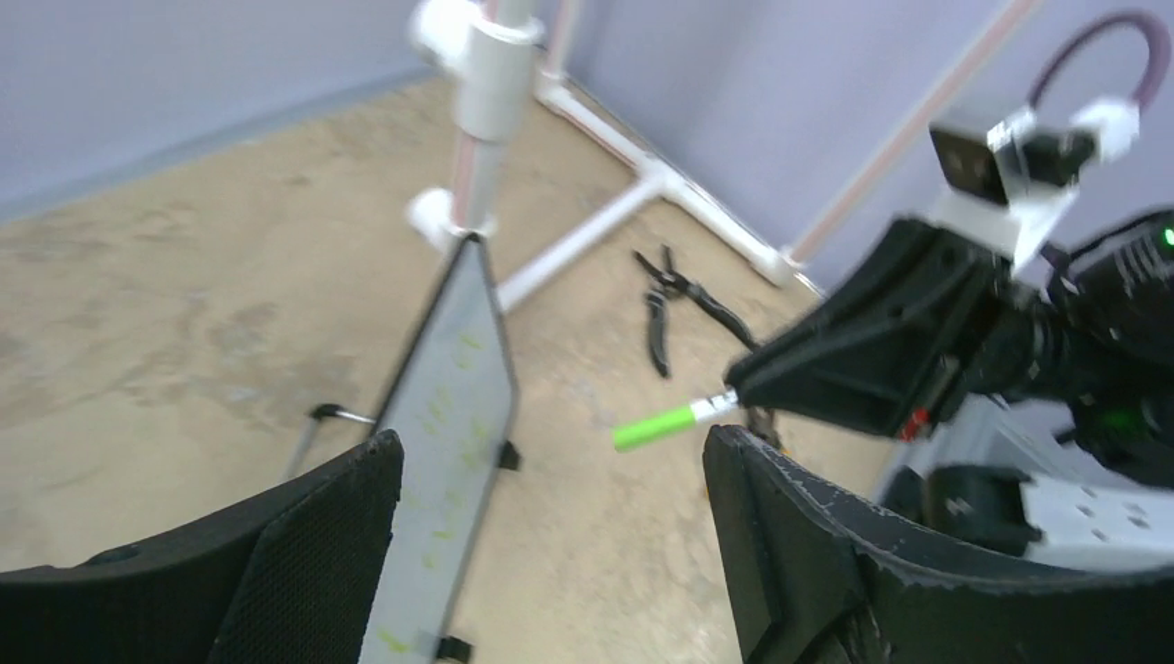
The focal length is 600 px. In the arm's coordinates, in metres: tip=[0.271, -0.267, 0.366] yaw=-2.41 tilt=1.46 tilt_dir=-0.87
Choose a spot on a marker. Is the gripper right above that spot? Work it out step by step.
Marker: at (702, 411)
Going straight down, the gripper lands at: (448, 638)
Gap right in the image: about 0.093 m
Gap up in the image: about 0.074 m
Image right, in the arm's axes = (cos(yaw), sin(yaw)) = (cos(-2.41), sin(-2.41)) = (-0.744, -0.668)
Image up, in the arm's axes = (-sin(yaw), cos(yaw)) = (0.668, -0.744)
Move = gap right * image right + gap up * image up = 0.093 * (-0.744, -0.668) + 0.074 * (0.668, -0.744) = (-0.020, -0.117) m
Target = tip + move = (0.271, -0.267) + (-0.020, -0.117) = (0.251, -0.384) m
Length of the move = sqrt((-0.020)^2 + (-0.117)^2) = 0.119 m
Lined up (within 0.02 m)? 0.119 >= 0.02, so no
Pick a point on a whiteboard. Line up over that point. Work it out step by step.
Whiteboard: at (450, 404)
Going straight down, the gripper lands at: (448, 638)
Gap right in the image: about -0.026 m
Gap up in the image: about 0.108 m
Image right, in the arm's axes = (cos(yaw), sin(yaw)) = (cos(-2.41), sin(-2.41)) = (-0.744, -0.668)
Image up, in the arm's axes = (-sin(yaw), cos(yaw)) = (0.668, -0.744)
Move = gap right * image right + gap up * image up = -0.026 * (-0.744, -0.668) + 0.108 * (0.668, -0.744) = (0.091, -0.063) m
Target = tip + move = (0.271, -0.267) + (0.091, -0.063) = (0.362, -0.330) m
Length of the move = sqrt(0.091^2 + (-0.063)^2) = 0.111 m
Lined up before the move (within 0.02 m)? 0.111 >= 0.02, so no
